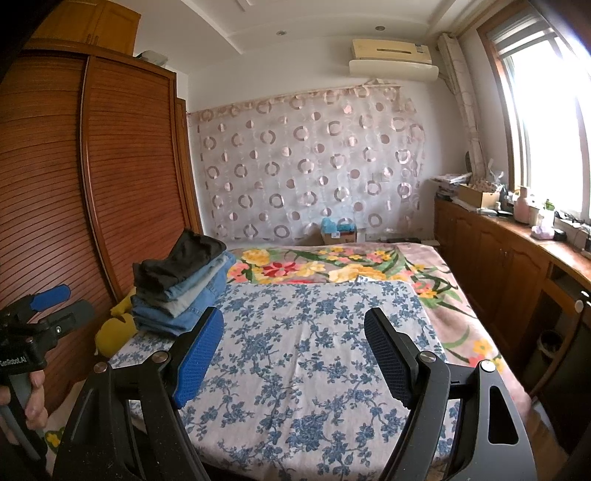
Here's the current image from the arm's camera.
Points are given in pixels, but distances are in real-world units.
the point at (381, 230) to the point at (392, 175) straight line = 0.55 metres
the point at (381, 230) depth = 2.11 metres
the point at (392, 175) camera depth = 1.91 metres
